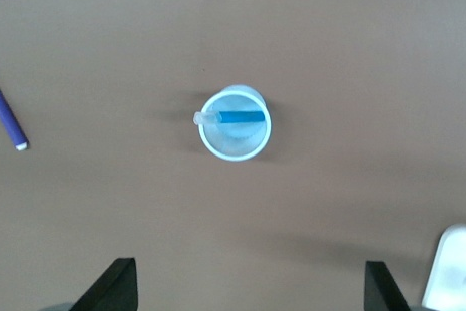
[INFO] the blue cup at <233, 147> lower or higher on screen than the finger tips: higher
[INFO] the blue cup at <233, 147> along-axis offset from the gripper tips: 0.373 meters
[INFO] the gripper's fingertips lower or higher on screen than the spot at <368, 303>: higher
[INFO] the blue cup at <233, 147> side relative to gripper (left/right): left
